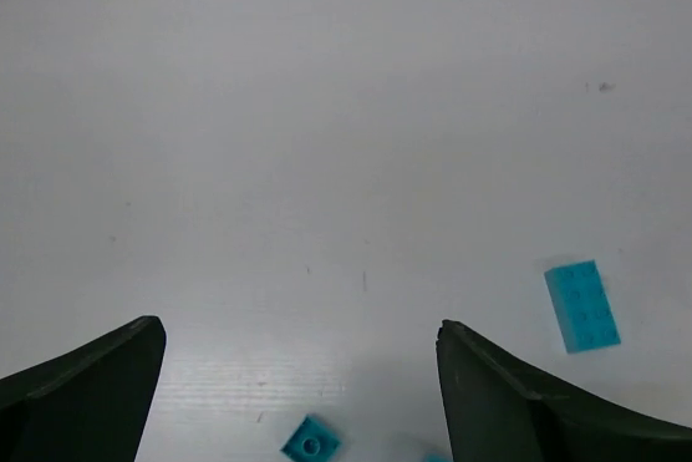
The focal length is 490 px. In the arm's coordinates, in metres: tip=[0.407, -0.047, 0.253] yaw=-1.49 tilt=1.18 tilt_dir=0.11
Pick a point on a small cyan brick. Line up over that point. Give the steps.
Small cyan brick: pixel (313, 445)
Spot straight below the gripper: (322, 386)
Offset right in the image: about -0.006 m
Offset up in the image: about -0.042 m
Image right, in the arm's axes = (cos(yaw), sin(yaw)) = (cos(-1.49), sin(-1.49)) = (0.081, -0.997)
Image up, in the arm's axes = (-sin(yaw), cos(yaw)) = (0.997, 0.081)
Move = offset right * image right + offset up * image up = -0.006 * (0.081, -0.997) + (-0.042) * (0.997, 0.081) = (-0.042, 0.003) m
New position = tip + move = (0.407, -0.047) + (-0.042, 0.003) = (0.365, -0.044) m
Distance to move = sqrt((-0.042)^2 + 0.003^2) = 0.042 m
Lined up before the move (within 0.02 m)? 0.042 >= 0.02, so no
